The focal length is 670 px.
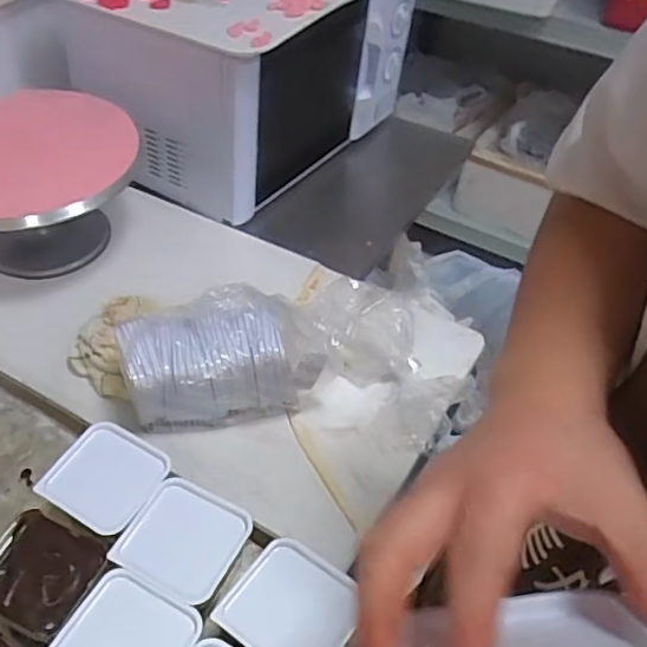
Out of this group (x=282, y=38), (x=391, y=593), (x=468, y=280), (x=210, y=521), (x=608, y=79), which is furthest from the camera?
(x=468, y=280)

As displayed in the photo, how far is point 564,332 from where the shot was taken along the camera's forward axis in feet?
1.205

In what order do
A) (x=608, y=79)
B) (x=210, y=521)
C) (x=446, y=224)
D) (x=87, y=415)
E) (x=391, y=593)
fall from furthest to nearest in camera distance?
(x=446, y=224) > (x=87, y=415) > (x=210, y=521) > (x=608, y=79) > (x=391, y=593)

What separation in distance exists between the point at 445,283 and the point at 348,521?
847 millimetres

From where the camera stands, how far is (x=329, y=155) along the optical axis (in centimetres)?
118.4

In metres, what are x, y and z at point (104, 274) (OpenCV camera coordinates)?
(-0.298, -0.064, 0.882)

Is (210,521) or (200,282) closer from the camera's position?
(210,521)

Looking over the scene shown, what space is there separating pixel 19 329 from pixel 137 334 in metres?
0.222

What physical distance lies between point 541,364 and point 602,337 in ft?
0.109

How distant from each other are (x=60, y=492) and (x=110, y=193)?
402 millimetres

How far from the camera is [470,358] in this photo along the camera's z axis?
0.850 meters

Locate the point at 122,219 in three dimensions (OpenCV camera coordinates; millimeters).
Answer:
(-295, -149, 956)

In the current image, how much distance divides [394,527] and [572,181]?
10.34 inches

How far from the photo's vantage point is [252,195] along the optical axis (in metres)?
1.041

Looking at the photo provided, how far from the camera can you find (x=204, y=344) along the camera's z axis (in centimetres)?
69.8

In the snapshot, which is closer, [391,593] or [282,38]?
[391,593]

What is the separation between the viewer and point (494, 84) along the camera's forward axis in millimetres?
2140

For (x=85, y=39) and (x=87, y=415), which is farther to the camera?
(x=85, y=39)

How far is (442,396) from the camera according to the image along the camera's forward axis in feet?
2.424

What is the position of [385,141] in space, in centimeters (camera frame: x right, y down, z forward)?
(10.3, -32.1, 125.2)

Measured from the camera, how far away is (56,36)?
91.0 centimetres

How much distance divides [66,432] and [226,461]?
0.176 meters

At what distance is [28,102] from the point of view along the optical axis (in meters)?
0.884
